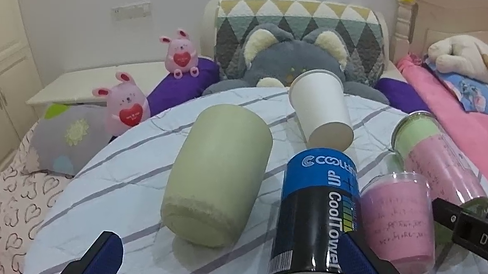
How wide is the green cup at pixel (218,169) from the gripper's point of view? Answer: 6.8 cm
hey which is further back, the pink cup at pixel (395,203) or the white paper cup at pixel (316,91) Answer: The white paper cup
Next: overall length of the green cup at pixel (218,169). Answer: 11.8 cm
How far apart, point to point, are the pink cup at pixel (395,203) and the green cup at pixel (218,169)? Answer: 13.0 cm
